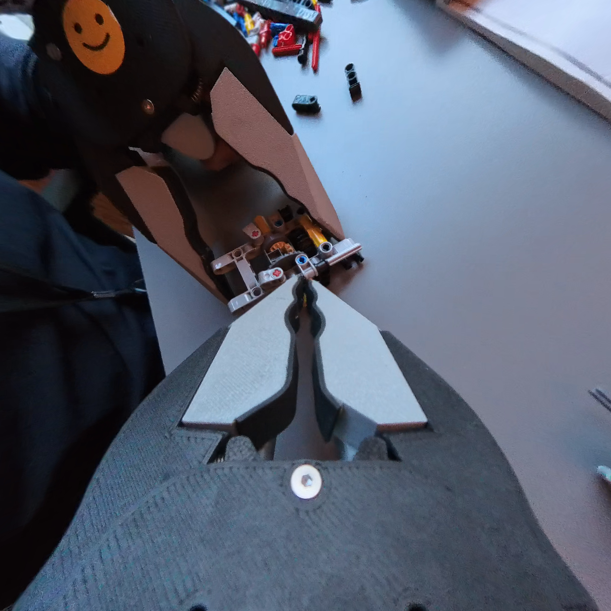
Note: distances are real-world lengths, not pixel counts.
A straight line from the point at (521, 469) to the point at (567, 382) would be 1.7 inches long.
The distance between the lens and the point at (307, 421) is 6.0 inches.
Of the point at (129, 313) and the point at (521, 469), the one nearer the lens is the point at (521, 469).
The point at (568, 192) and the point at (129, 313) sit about 12.9 inches from each other.
